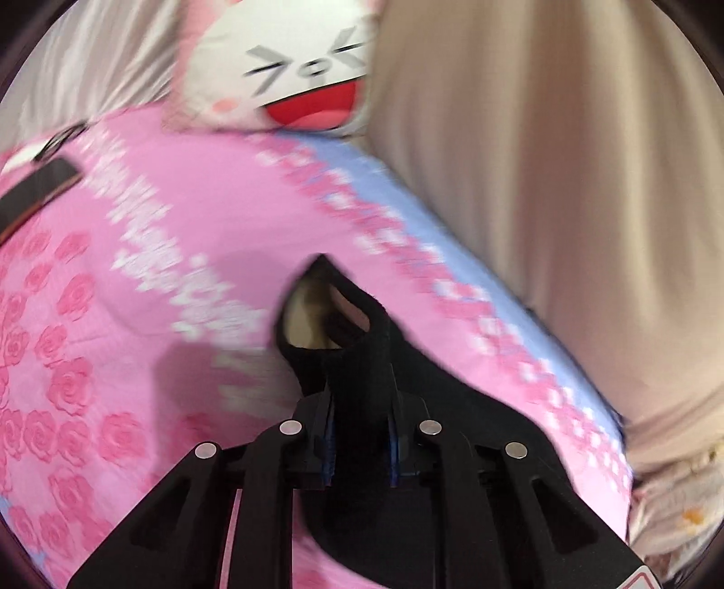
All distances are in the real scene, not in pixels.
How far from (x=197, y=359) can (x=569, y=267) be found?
1.620ft

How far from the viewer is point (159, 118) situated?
292mm

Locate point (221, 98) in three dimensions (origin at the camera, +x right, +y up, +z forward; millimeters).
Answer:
(-211, 305, 289)

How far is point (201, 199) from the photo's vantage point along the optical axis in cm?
24.9

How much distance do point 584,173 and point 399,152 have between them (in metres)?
0.33

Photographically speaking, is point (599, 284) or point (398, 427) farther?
point (599, 284)

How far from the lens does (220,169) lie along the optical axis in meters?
0.29

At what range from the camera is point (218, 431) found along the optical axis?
0.481 feet

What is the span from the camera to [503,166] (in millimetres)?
361

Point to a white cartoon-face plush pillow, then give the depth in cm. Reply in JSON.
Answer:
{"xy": [289, 78], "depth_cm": 31.3}

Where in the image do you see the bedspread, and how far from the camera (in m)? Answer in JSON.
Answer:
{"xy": [136, 317], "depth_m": 0.152}

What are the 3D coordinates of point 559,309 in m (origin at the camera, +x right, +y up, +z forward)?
(0.356, -0.008, 0.420)

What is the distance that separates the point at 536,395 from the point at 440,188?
38.5 centimetres

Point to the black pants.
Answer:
[362, 344]

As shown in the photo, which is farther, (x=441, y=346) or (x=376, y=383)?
(x=441, y=346)

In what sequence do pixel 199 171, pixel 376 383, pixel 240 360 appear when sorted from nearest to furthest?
1. pixel 376 383
2. pixel 240 360
3. pixel 199 171

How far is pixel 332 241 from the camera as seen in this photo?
0.32 metres

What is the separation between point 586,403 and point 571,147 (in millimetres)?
514

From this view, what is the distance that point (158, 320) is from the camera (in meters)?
0.16

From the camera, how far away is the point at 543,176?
32.1 cm
